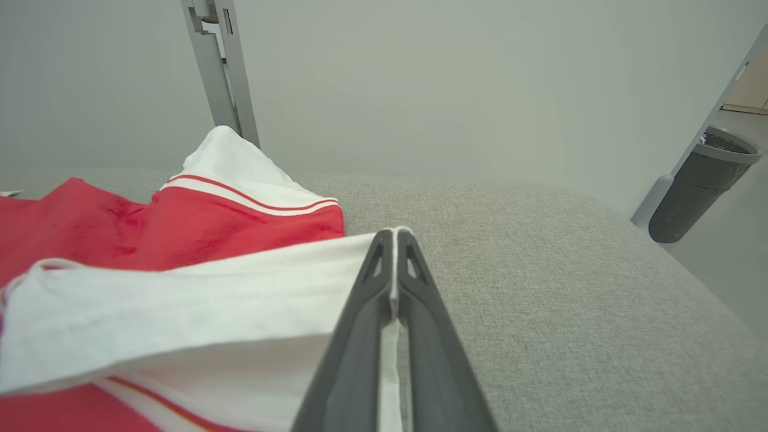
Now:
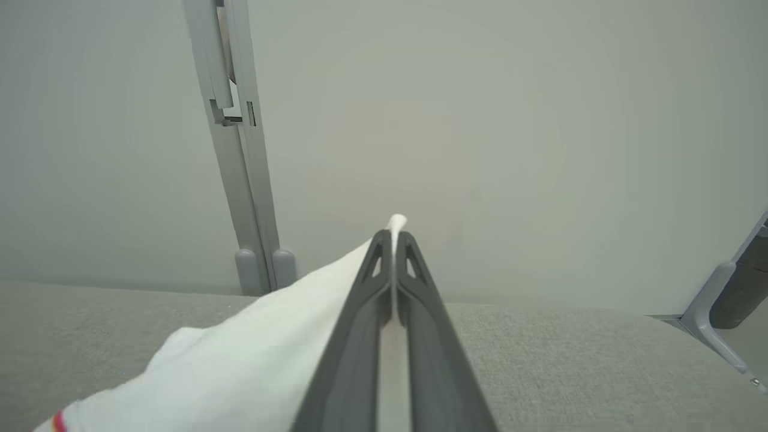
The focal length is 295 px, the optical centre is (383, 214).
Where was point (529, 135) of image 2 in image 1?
[485, 44]
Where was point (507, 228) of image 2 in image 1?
[467, 138]
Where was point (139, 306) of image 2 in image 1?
[145, 169]
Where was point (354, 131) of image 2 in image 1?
[324, 39]
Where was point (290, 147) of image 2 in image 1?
[266, 56]
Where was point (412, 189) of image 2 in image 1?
[380, 98]
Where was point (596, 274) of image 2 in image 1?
[547, 183]
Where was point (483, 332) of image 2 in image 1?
[423, 182]
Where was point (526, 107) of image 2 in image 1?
[481, 16]
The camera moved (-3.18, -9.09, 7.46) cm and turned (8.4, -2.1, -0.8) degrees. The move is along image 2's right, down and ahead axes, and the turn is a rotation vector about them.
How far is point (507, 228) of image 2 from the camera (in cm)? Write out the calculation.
In image 1: (467, 138)
Lens distortion: small
With the camera's turn undone = (467, 138) rotated by (-8.4, 2.1, 0.8) degrees = (477, 183)
Disparity in y = 183 - 228 = -45 px
Pixels from centre = 183 - 214 = -31 px
Depth = (focal length * move down - pixels from centre * move ahead) / disparity = (295 * (-9.09) - (-31) * 7.46) / (-45) = (-2681.55 - (-231.26)) / (-45) = -2450.29 / (-45) = 54.5 cm
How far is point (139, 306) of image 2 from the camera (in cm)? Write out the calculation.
In image 1: (145, 169)
Lens distortion: too large to triangulate
Estimated depth: about 26.5 cm
